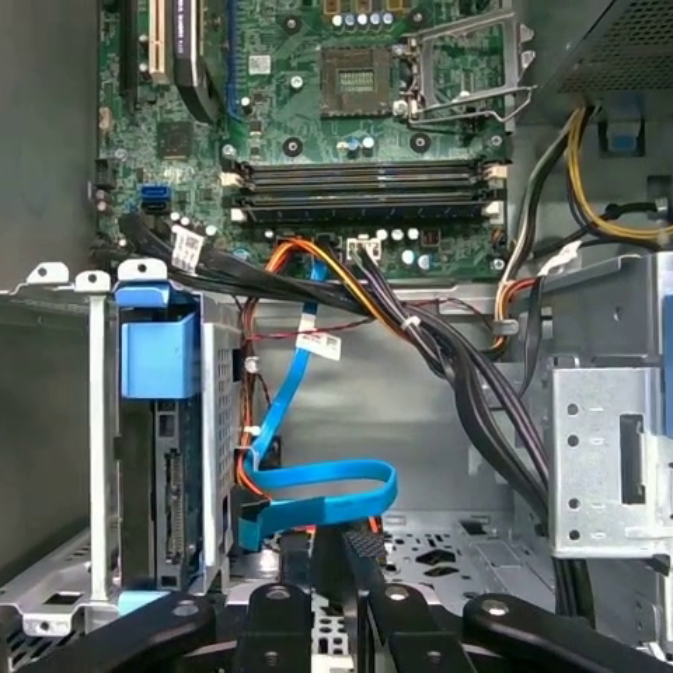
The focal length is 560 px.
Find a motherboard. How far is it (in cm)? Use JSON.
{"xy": [342, 125], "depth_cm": 33.1}
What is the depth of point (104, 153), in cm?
33.9
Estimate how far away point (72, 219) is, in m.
0.305
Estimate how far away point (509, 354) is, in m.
0.304
